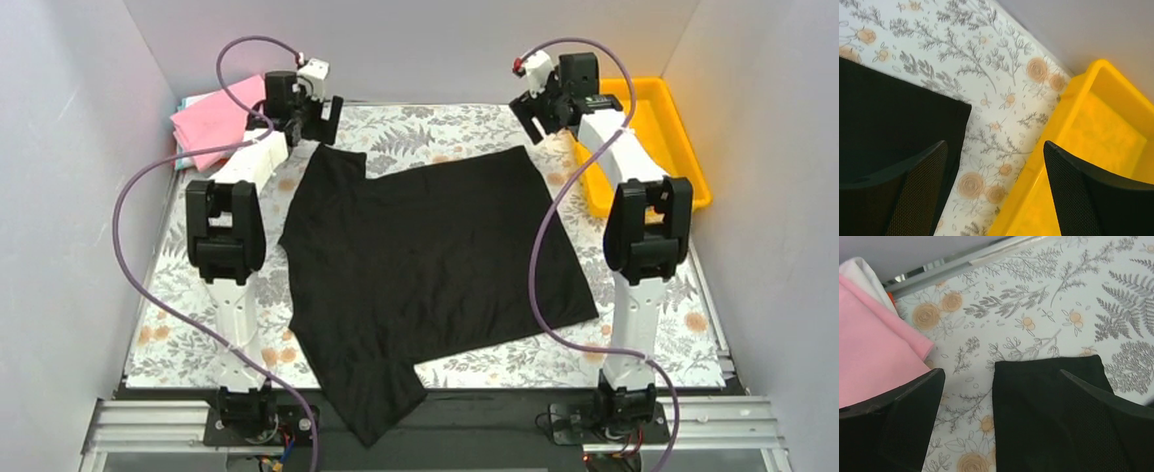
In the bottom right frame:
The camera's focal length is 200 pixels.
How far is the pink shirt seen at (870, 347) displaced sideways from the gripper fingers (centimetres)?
12.7 left

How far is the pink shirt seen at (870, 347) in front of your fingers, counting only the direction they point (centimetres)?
4.5

